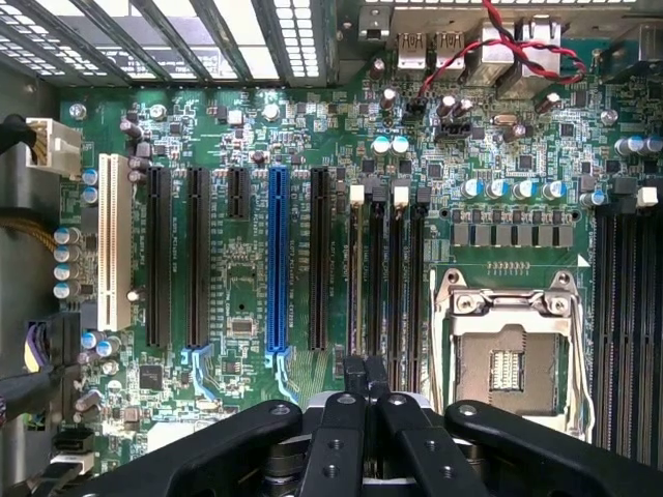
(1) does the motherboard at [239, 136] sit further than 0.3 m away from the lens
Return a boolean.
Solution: false
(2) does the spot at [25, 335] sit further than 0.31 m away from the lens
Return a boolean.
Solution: false
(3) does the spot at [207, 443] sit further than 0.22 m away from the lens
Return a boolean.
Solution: false
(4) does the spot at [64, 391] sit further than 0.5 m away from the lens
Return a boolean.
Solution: false
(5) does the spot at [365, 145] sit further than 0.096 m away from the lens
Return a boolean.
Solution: true
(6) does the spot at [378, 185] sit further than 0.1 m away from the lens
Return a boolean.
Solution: true
